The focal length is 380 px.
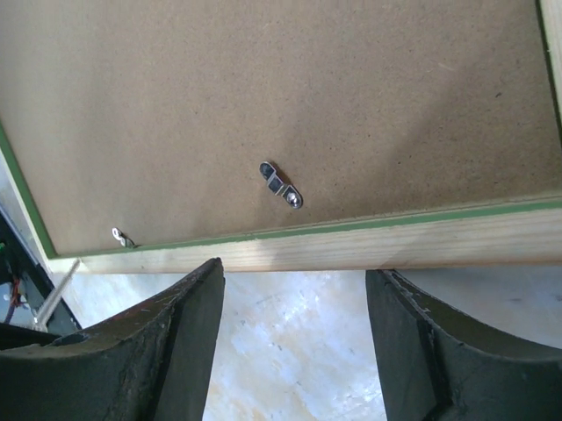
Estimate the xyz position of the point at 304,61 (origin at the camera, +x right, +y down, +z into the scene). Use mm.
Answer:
(8, -53, 136)

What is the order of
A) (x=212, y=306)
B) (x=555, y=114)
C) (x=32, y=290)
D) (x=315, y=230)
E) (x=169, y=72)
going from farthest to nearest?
(x=32, y=290) > (x=169, y=72) > (x=315, y=230) > (x=212, y=306) > (x=555, y=114)

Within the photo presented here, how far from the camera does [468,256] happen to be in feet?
0.358

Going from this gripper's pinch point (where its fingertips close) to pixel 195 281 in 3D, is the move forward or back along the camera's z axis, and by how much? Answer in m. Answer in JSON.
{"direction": "back", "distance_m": 0.036}

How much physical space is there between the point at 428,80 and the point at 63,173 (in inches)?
11.49

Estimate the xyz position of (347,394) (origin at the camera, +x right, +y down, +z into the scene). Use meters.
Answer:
(0.033, 0.092, 0.187)

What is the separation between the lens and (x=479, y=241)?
106 millimetres

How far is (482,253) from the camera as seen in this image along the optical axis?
0.106 m

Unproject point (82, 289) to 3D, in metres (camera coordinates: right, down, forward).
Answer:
(-0.200, 0.081, 0.396)

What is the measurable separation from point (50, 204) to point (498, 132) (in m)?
0.364

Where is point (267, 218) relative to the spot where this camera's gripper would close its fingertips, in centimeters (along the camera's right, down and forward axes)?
(-1.2, -1.8, 2.5)

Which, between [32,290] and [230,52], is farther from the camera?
[32,290]

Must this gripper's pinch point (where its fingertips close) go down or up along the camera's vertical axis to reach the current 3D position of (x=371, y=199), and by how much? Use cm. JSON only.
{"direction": "up", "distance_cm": 2.5}

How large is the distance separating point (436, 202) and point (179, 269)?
0.517 ft

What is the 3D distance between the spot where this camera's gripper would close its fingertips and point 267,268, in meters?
0.028

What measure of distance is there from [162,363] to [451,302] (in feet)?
0.335

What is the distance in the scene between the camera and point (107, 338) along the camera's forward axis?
75 mm

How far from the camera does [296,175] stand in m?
0.155

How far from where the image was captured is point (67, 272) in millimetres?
365

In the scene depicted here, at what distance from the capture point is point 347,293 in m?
0.166

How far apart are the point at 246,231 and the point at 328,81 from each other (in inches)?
3.33

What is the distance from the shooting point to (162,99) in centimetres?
19.6

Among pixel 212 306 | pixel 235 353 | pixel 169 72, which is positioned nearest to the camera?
pixel 212 306

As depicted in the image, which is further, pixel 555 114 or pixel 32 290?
pixel 32 290

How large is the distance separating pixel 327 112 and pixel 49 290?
18.43 inches

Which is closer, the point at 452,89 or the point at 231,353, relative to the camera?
the point at 452,89

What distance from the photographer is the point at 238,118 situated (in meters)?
0.166
